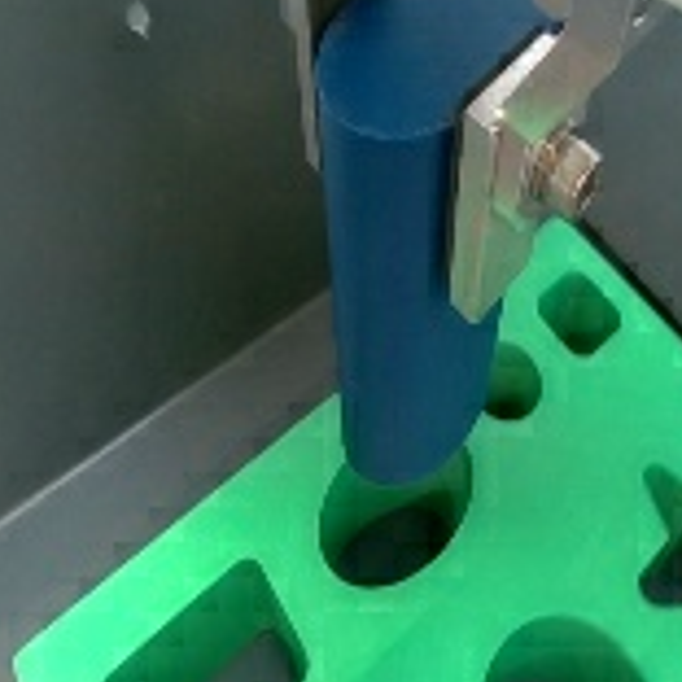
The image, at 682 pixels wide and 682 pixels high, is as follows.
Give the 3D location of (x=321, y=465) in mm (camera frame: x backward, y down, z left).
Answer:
(-228, 31, 6)

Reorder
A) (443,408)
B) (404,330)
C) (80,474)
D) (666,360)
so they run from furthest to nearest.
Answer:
(80,474) > (666,360) > (443,408) > (404,330)

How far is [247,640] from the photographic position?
0.248 meters

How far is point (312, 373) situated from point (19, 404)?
0.116m

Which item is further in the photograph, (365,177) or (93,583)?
(93,583)

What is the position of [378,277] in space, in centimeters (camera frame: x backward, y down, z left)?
(-14.0, -1.0, -0.8)

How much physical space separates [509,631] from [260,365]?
0.148m

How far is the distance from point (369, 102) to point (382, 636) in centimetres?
12.7

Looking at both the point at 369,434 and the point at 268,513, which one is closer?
the point at 369,434

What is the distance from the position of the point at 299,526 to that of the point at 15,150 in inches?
5.20

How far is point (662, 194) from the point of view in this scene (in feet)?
1.033

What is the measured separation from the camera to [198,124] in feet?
0.864

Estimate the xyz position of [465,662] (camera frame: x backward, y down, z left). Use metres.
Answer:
(-0.197, 0.070, -0.036)

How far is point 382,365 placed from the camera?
159 millimetres

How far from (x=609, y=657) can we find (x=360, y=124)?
0.155 meters

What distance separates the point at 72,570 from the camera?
266 millimetres

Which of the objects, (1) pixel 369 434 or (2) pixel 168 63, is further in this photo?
(2) pixel 168 63

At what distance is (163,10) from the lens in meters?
0.240

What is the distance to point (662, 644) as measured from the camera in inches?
7.78

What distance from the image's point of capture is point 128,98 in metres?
0.245

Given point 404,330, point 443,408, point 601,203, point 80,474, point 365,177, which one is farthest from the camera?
point 601,203

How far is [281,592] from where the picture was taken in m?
0.208

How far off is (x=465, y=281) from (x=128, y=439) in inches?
7.86
